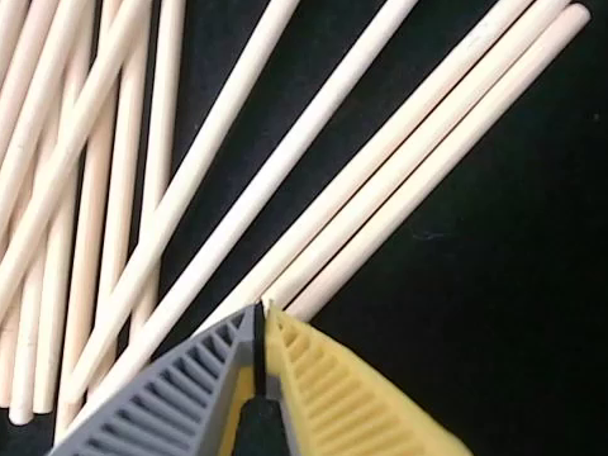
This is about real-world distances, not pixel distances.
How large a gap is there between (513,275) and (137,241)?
90mm

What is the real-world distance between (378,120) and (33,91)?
0.086m

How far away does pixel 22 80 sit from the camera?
0.145 metres

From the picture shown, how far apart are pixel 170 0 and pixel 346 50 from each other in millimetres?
45

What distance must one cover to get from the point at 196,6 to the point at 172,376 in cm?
9.2

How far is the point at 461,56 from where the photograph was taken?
12.9 cm

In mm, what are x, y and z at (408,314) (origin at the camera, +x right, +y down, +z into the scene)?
(24, 20, 131)

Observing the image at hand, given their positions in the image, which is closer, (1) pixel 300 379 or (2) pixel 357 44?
(1) pixel 300 379

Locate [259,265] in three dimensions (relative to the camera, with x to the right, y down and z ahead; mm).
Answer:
(-11, 9, 136)

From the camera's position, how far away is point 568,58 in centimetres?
13.0

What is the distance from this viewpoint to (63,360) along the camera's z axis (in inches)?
5.71

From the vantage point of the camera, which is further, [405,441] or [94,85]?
[94,85]

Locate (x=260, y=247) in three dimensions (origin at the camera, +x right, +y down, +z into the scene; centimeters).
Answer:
(-1.1, 0.5, 13.8)

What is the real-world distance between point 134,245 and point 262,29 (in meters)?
0.062

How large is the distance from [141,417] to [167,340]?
5.2 cm

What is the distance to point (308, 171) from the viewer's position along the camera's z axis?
0.137 metres

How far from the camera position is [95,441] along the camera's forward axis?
0.284 feet

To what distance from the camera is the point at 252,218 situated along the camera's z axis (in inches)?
5.38

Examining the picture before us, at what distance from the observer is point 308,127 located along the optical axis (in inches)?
5.29

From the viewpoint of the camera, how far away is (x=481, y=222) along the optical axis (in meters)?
0.130

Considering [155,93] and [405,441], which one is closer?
[405,441]
